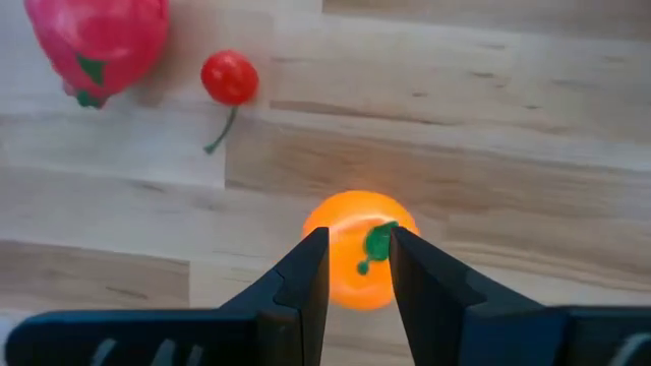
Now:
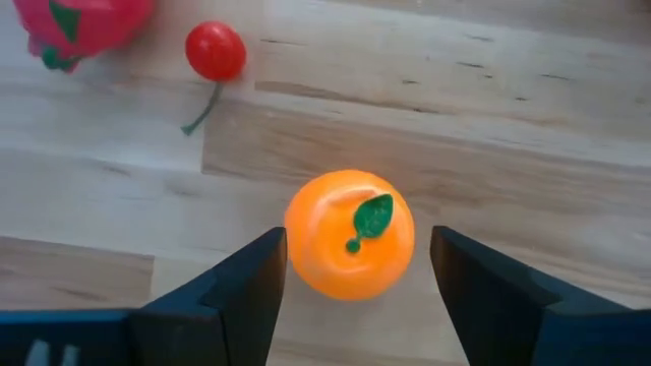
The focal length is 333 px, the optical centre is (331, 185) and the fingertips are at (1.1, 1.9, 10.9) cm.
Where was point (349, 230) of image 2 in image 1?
[360, 254]
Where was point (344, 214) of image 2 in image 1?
[354, 238]
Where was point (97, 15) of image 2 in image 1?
[119, 61]
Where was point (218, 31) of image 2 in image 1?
[230, 60]
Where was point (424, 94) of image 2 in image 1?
[434, 106]
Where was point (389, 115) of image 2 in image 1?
[398, 128]
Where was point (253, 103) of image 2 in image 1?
[268, 121]
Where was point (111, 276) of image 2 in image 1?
[154, 278]
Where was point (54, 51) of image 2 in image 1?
[86, 93]
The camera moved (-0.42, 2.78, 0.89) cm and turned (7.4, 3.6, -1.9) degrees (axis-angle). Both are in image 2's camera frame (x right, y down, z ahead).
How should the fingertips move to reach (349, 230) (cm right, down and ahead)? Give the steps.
Same point in image 1: (360, 254)
Lens distortion: small
Without the rotation = (360, 254) rotated by (-7.4, -3.6, 1.9) degrees = (337, 301)
Shift in y = 301 − 230 = 71 px
Pixels from centre = 301 − 185 = 116 px
Depth = (focal length × move down − pixels from centre × move ahead) ÷ shift = (333 × 2.78 − 116 × 0.89) ÷ 71 = (925.74 − 103.24) ÷ 71 = 822.5 ÷ 71 = 11.6 cm
Right of the camera = (x − centre x) × depth ÷ focal length = (349 − 331) × 11.6 ÷ 333 = 0.6 cm
Down from the camera = (y − centre y) × depth ÷ focal length = (230 − 185) × 11.6 ÷ 333 = 1.6 cm
From the fingertips = (right, down, depth) − fingertips = (0.6, 1.6, 11.6) − (1.1, 1.9, 10.9) = (-0.5, -0.3, 0.7) cm
Between the fingers? maybe
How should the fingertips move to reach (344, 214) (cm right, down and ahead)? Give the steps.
Same point in image 1: (354, 238)
Lens distortion: small
Without the rotation = (354, 238) rotated by (-7.4, -3.6, 1.9) degrees = (331, 284)
Shift in y = 284 − 214 = 70 px
Pixels from centre = 284 − 185 = 99 px
Depth = (focal length × move down − pixels from centre × move ahead) ÷ shift = (333 × 2.78 − 99 × 0.89) ÷ 70 = (925.74 − 88.11) ÷ 70 = 837.63 ÷ 70 = 12.0 cm
Right of the camera = (x − centre x) × depth ÷ focal length = (344 − 331) × 12.0 ÷ 333 = 0.5 cm
Down from the camera = (y − centre y) × depth ÷ focal length = (214 − 185) × 12.0 ÷ 333 = 1.0 cm
From the fingertips = (right, down, depth) − fingertips = (0.5, 1.0, 12.0) − (1.1, 1.9, 10.9) = (-0.6, -0.9, 1.1) cm
Between the fingers? maybe
